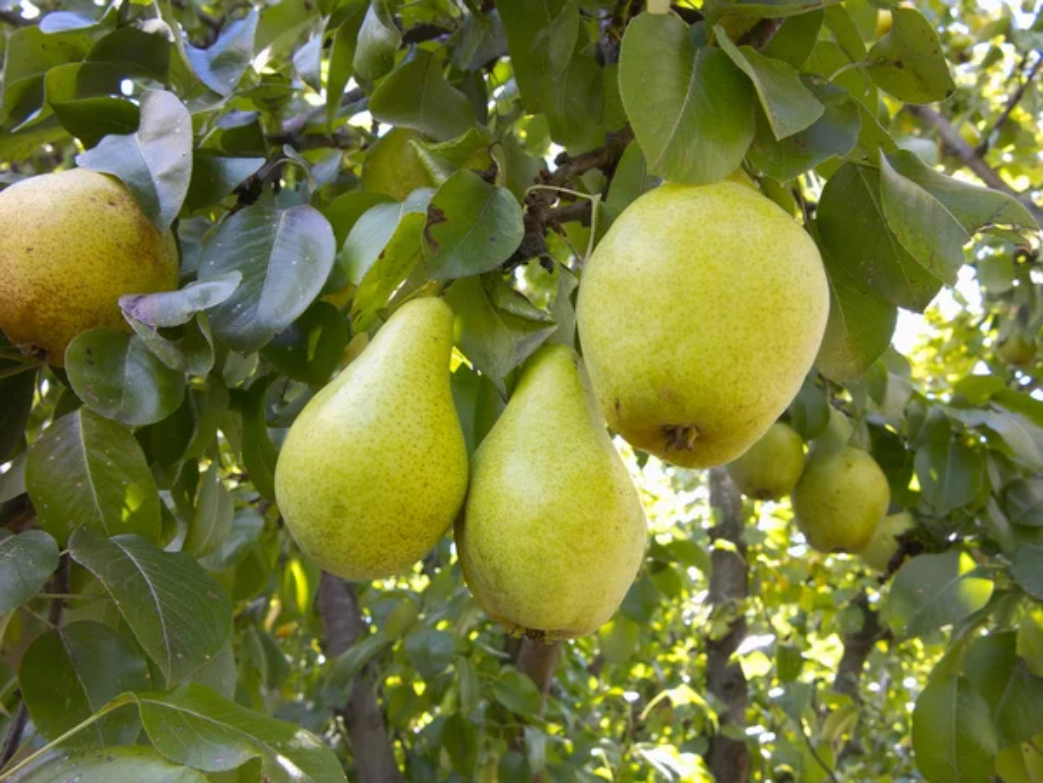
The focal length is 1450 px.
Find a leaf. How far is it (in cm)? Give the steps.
Pixel: (684, 101)
Endpoints: (638, 16), (724, 176)
Size in pixels = √((724 - 638)² + (176 - 16)²) = 182 px
Physical size ≈ 6.2 cm
Depth = focal length · physical size / size in pixels = 1450 · 6.2 / 182 = 49.4 cm
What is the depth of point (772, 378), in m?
0.49
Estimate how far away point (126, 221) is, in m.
0.55
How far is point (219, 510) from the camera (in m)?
0.64
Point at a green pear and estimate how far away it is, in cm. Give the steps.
Pixel: (550, 508)
Endpoints: (550, 348), (553, 637)
Size in pixels = √((553 - 550)² + (637 - 348)²) = 289 px
Physical size ≈ 10.2 cm
Depth = focal length · physical size / size in pixels = 1450 · 10.2 / 289 = 51.2 cm
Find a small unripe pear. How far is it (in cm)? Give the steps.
Pixel: (840, 500)
Endpoints: (826, 550), (856, 449)
Size in pixels = √((856 - 826)² + (550 - 449)²) = 105 px
Physical size ≈ 6.8 cm
Depth = focal length · physical size / size in pixels = 1450 · 6.8 / 105 = 93.9 cm
